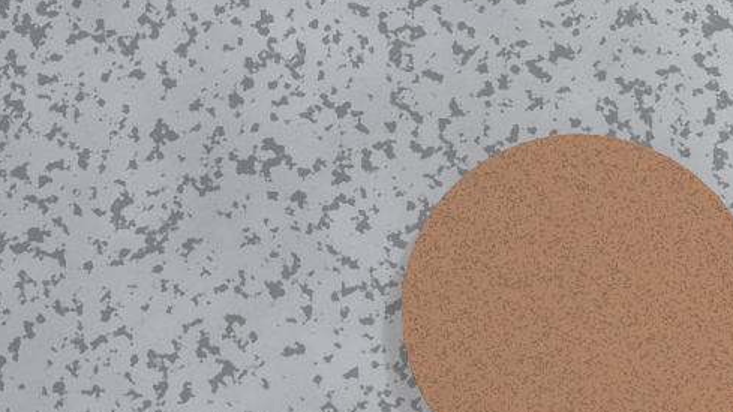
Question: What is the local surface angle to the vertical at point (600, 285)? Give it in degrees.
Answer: around 90°

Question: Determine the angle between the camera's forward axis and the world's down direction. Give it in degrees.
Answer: around 12°

